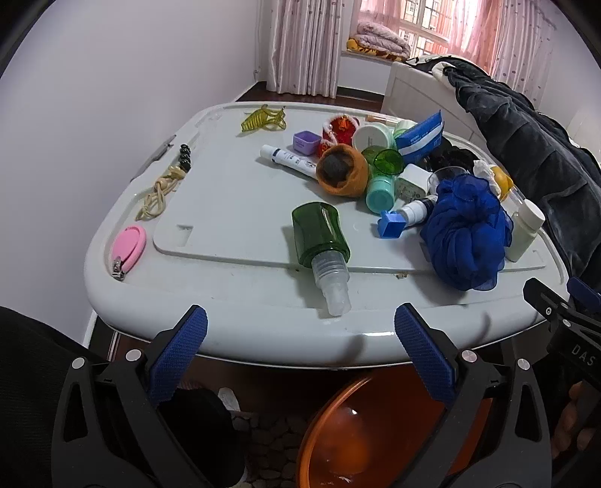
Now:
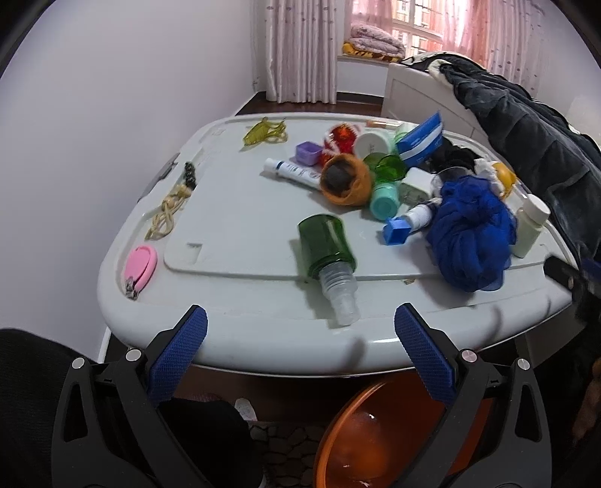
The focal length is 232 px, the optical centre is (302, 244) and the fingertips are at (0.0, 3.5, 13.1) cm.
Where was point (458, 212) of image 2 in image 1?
[454, 210]
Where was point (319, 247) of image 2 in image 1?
[312, 235]
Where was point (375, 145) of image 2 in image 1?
[374, 138]
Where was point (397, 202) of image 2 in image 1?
[393, 196]
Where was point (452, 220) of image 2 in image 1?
[448, 217]
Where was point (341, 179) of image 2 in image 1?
[338, 169]
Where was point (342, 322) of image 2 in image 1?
[332, 312]
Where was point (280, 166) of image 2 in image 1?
[277, 153]
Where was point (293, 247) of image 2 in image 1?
[286, 234]
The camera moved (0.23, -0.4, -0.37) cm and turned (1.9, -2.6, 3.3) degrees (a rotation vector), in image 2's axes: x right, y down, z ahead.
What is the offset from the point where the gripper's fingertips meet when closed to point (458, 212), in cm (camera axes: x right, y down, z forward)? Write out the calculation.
In image 1: (454, 210)
Lens distortion: too large to triangulate
Estimated depth ≈ 15.0 cm
Right of the camera ≈ 12.2 cm
Down from the camera ≈ -2.4 cm
From the fingertips = (right, down, depth) - fingertips = (12.2, -2.4, 15.0) - (0.0, 3.5, 13.1) = (12.2, -5.9, 1.9) cm
Is that point where the fingertips would close? no
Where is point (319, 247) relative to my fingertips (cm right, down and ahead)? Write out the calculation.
In image 1: (312, 235)
Lens distortion: small
With the camera's turn undone = (312, 235) rotated by (-1.9, 2.6, -3.3) degrees = (322, 242)
Parallax in y = 242 - 247 = -5 px, too small to triangulate
Estimated depth ≈ 16.1 cm
Right of the camera = (x - centre x) × depth / focal length = (319 - 302) × 16.1 / 232 = 1.2 cm
Down from the camera = (y - centre y) × depth / focal length = (247 - 244) × 16.1 / 232 = 0.2 cm
From the fingertips = (right, down, depth) - fingertips = (1.2, 0.2, 16.1) - (0.0, 3.5, 13.1) = (1.2, -3.3, 3.0) cm
Is that point where the fingertips would close? no
